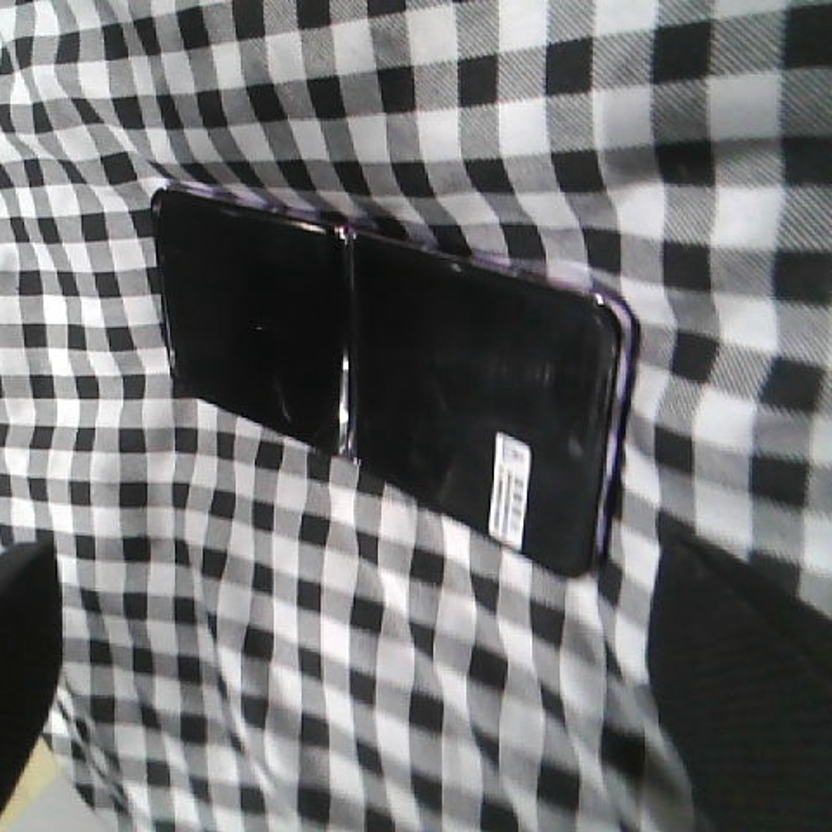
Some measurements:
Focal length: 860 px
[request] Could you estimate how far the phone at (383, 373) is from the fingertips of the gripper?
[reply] 12.1 cm.
